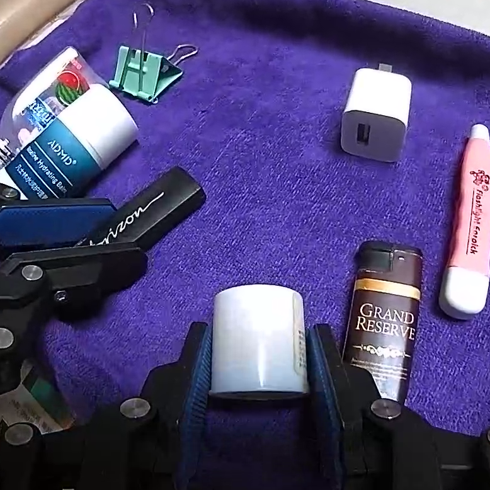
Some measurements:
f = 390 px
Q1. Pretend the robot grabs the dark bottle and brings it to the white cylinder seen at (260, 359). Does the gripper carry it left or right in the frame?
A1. left

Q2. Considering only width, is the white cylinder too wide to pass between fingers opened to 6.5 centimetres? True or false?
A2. False.

